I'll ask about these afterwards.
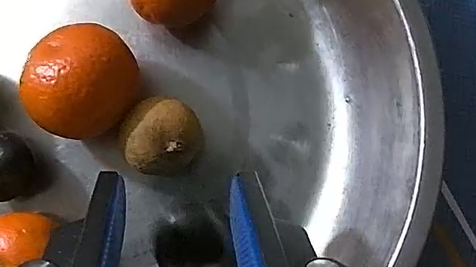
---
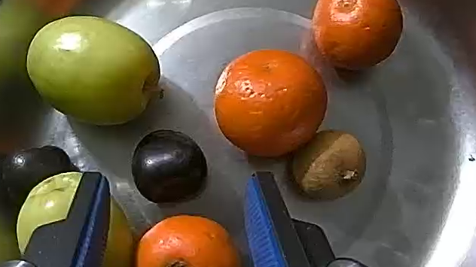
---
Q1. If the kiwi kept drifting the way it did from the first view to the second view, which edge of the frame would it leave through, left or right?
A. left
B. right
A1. B. right

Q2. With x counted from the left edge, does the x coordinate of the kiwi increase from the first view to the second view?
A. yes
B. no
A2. A. yes

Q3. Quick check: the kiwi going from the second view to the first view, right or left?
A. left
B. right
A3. A. left

